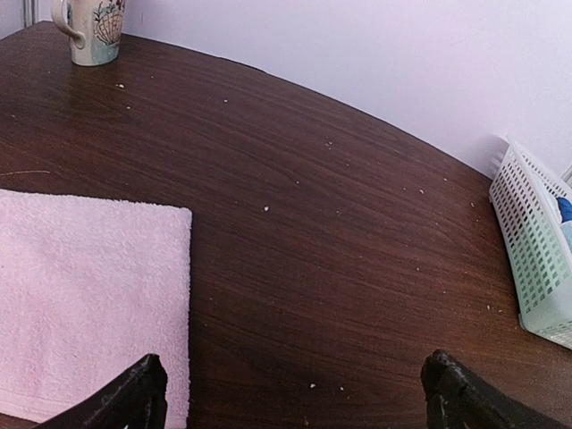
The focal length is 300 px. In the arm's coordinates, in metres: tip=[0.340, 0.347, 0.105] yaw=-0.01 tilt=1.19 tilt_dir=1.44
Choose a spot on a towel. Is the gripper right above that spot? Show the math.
Towel: pixel (96, 270)
Spot straight below the gripper: (249, 404)
Error right in the image ≈ -0.109 m
Error up in the image ≈ 0.061 m
Image right, in the arm's axes = (cos(yaw), sin(yaw)) = (cos(-0.01), sin(-0.01)) = (1.000, -0.010)
Image up, in the arm's axes = (-sin(yaw), cos(yaw)) = (0.010, 1.000)
Move = error right × image right + error up × image up = -0.109 × (1.000, -0.010) + 0.061 × (0.010, 1.000) = (-0.108, 0.062) m
New position = tip + move = (0.340, 0.347) + (-0.108, 0.062) = (0.232, 0.409) m
Length of the move = √((-0.108)² + 0.062²) = 0.125 m
Lined up (within 0.02 m)? 0.125 ≥ 0.02, so no
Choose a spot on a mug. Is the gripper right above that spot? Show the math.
Mug: pixel (94, 24)
Spot straight below the gripper: (249, 404)
Error right in the image ≈ -0.263 m
Error up in the image ≈ 0.348 m
Image right, in the arm's axes = (cos(yaw), sin(yaw)) = (cos(-0.01), sin(-0.01)) = (1.000, -0.010)
Image up, in the arm's axes = (-sin(yaw), cos(yaw)) = (0.010, 1.000)
Move = error right × image right + error up × image up = -0.263 × (1.000, -0.010) + 0.348 × (0.010, 1.000) = (-0.260, 0.351) m
New position = tip + move = (0.340, 0.347) + (-0.260, 0.351) = (0.080, 0.698) m
Length of the move = √((-0.260)² + 0.351²) = 0.437 m
Lined up (within 0.02 m)? 0.437 ≥ 0.02, so no
